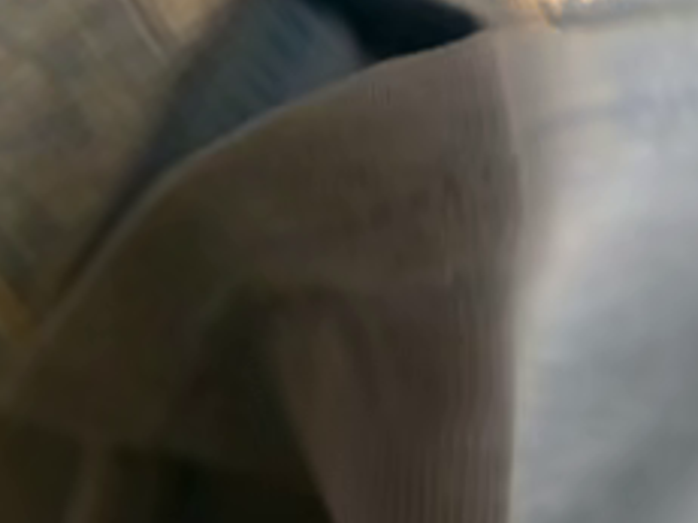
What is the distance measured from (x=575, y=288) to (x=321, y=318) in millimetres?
29

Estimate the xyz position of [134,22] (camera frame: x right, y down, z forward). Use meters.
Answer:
(-0.022, -0.024, 0.105)

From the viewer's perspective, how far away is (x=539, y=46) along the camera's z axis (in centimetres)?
10.7

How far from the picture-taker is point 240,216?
107mm

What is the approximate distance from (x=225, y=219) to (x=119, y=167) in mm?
12

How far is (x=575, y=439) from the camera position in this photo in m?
0.116

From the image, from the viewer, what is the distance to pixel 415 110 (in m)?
0.108

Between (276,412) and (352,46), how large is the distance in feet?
0.135

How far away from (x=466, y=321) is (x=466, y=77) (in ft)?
0.088

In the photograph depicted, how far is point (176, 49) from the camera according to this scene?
10.6 centimetres

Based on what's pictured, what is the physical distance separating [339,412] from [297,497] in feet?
0.039

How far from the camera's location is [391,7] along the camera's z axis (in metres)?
0.106

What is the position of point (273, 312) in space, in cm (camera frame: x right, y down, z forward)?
(-0.8, 0.6, 10.9)

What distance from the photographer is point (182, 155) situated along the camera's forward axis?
0.108 meters

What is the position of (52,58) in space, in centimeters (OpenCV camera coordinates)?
(-3.0, -2.1, 10.5)

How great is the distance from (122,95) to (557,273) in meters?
0.051

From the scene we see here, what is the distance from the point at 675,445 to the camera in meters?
0.117

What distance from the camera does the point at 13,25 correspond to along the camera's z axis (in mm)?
104
